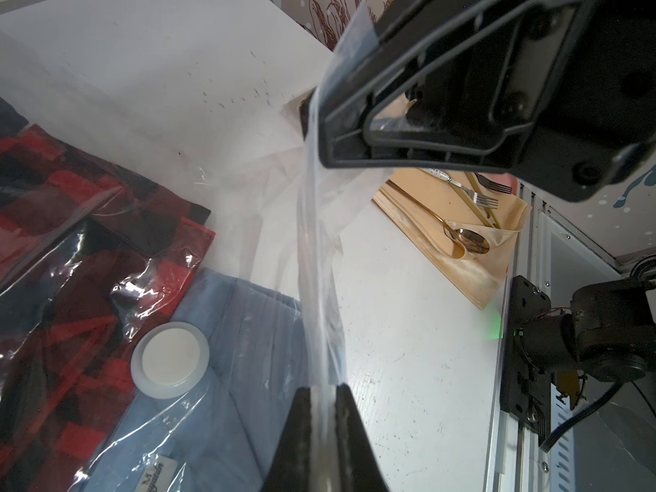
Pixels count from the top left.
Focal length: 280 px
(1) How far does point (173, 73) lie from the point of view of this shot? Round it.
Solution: 0.34 meters
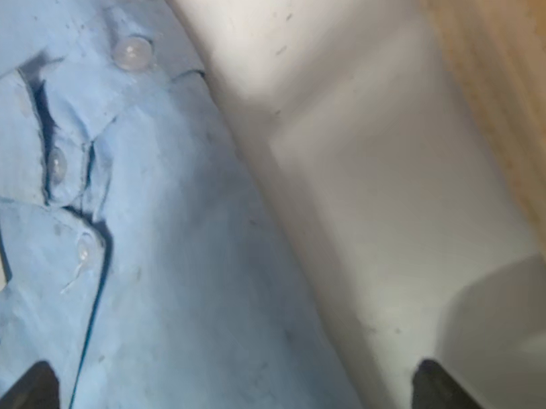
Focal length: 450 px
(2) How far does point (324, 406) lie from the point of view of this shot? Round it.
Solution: 0.12 meters
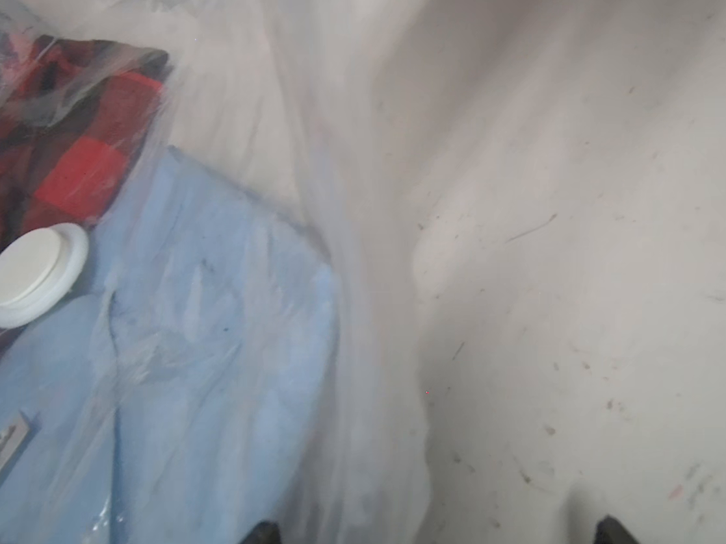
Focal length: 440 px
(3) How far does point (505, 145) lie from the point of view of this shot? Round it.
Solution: 0.15 meters
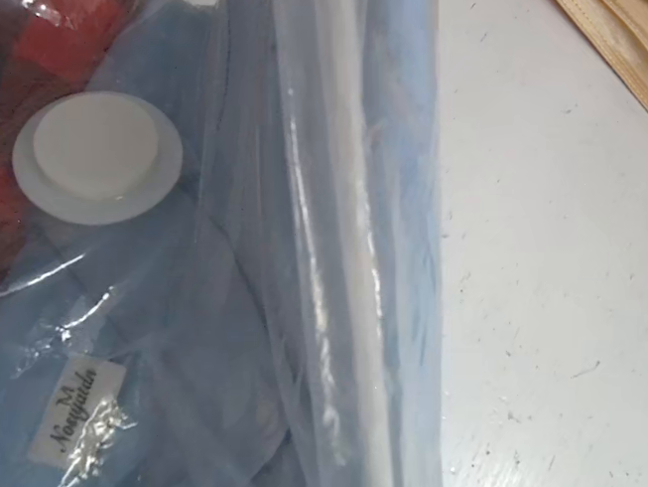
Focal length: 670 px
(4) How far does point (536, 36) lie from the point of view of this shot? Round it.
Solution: 0.35 meters
